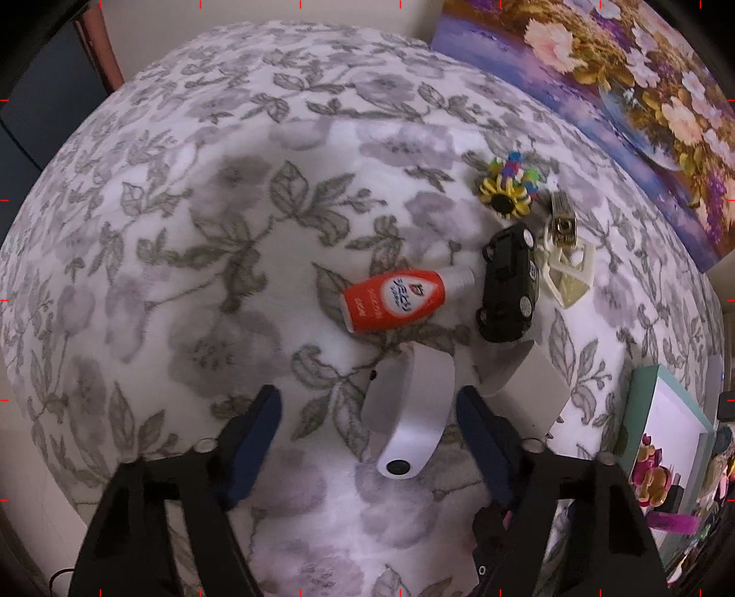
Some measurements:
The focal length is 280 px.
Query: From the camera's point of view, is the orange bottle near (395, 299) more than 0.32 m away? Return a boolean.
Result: False
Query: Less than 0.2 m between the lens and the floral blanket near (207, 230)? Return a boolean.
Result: True
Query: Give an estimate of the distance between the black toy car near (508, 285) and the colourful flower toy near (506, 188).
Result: 0.066 m
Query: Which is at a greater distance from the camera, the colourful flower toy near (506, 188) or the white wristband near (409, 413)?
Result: The colourful flower toy
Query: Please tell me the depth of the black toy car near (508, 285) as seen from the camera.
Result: 0.139 m
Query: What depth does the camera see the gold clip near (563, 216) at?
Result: 0.129 m
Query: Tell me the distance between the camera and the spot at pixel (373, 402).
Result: 0.129 m
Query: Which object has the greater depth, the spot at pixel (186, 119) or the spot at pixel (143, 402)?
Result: The spot at pixel (186, 119)
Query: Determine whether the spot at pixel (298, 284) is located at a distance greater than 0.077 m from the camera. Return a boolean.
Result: True
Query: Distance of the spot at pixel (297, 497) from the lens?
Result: 0.124 m
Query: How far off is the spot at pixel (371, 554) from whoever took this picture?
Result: 0.117 m
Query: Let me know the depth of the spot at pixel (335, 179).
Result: 0.174 m
